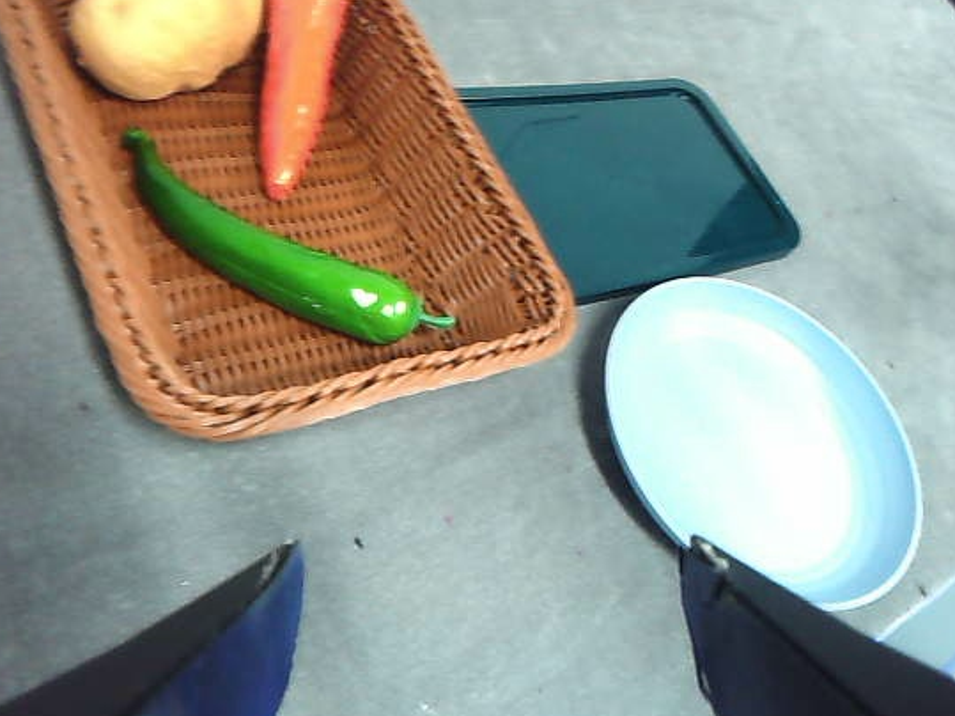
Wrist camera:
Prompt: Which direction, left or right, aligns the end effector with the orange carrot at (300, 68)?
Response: left

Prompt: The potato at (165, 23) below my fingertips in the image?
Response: no

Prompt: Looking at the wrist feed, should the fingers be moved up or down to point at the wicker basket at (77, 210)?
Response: up

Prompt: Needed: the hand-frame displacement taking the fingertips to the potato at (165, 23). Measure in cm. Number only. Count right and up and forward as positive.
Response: (-15.0, 10.5, 29.0)

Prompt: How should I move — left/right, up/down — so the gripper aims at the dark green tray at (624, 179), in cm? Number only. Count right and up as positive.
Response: (8.6, 2.4)

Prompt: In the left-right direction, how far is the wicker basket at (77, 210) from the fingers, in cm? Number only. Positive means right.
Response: -15.4

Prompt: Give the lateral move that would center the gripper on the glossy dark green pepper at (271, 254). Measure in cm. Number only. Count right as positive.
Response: -9.7

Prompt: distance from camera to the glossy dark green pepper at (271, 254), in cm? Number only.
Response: 34.9

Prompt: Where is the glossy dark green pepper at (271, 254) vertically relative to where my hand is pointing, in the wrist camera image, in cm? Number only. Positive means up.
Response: 1.0

